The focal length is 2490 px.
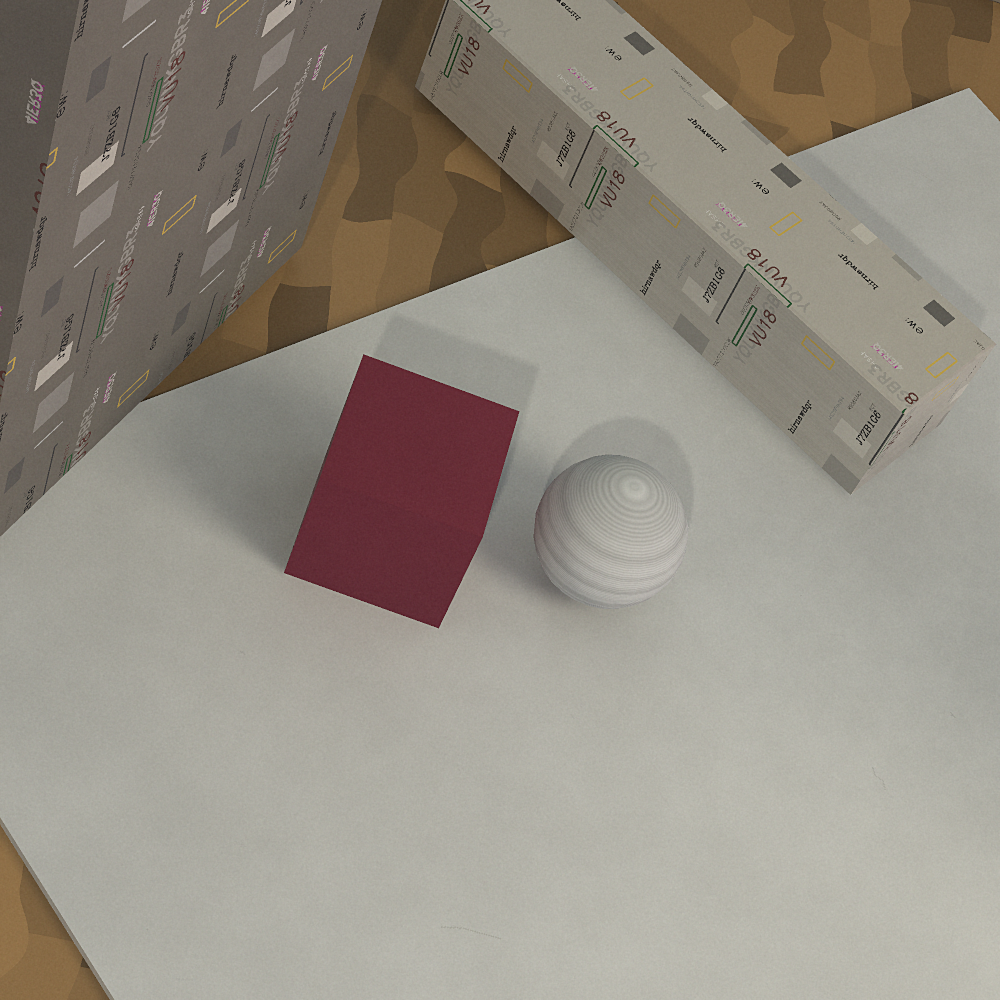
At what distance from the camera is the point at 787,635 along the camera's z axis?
28.10 inches

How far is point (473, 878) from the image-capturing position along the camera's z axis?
2.098 ft

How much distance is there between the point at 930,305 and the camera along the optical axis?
0.747m

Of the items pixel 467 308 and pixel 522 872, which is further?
pixel 467 308

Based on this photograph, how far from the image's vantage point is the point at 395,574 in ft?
2.188

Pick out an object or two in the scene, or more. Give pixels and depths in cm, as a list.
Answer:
- ball [610,531]: 66.8 cm
- box [707,225]: 74.0 cm

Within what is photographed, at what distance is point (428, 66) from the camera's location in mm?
790

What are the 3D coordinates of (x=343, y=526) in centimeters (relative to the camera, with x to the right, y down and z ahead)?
(-4.1, 0.7, 65.6)

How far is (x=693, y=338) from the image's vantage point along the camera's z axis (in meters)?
0.765

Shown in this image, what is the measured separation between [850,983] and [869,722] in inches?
3.26

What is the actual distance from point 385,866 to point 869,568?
0.187 m

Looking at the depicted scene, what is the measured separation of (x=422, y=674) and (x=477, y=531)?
0.158ft

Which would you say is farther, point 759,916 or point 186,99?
point 759,916

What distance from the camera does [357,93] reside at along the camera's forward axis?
0.796 m

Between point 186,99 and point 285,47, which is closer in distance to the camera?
point 186,99

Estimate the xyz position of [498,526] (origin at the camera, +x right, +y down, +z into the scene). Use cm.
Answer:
(0.0, 0.8, 70.7)

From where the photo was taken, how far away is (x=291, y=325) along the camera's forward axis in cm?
73.3

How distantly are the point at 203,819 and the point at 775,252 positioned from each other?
0.814ft
